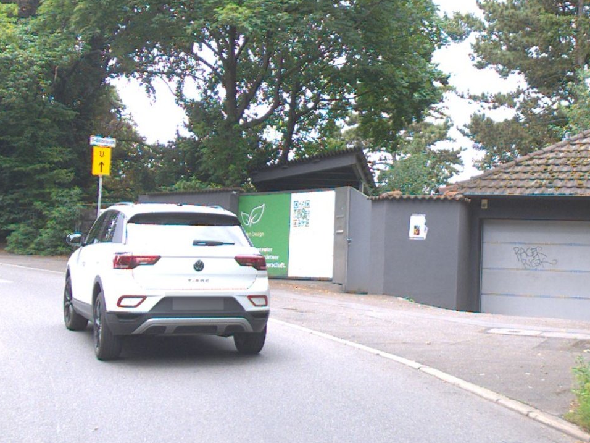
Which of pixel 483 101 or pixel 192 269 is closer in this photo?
pixel 192 269

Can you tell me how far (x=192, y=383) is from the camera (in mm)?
8918

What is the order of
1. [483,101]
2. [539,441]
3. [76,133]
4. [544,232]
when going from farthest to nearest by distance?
[76,133]
[483,101]
[544,232]
[539,441]

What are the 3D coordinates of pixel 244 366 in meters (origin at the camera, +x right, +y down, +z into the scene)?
(-0.50, 1.37, 9.94)

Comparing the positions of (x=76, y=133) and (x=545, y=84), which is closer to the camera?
(x=545, y=84)

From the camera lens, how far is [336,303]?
688 inches

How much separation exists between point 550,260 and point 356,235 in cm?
413

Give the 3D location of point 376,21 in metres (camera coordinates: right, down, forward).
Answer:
(2.17, -5.06, 26.30)

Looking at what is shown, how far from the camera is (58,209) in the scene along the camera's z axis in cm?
3011

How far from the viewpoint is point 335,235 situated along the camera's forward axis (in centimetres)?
2214

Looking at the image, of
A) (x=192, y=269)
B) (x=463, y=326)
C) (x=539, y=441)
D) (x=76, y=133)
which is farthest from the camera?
(x=76, y=133)

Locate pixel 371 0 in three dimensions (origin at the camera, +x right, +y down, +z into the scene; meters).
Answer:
(1.94, -5.32, 25.02)

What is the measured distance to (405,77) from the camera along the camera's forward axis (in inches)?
996

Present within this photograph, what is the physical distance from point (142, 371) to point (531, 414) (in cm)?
387

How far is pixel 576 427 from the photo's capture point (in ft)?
22.8

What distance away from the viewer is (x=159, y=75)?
3951 cm

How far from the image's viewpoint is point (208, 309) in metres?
9.60

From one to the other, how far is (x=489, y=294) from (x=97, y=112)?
72.2ft

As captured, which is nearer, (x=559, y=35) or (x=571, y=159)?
(x=571, y=159)

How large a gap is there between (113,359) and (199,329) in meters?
0.92

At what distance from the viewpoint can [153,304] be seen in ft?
30.3

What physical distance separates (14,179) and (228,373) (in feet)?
77.7

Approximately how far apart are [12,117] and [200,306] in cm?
2327
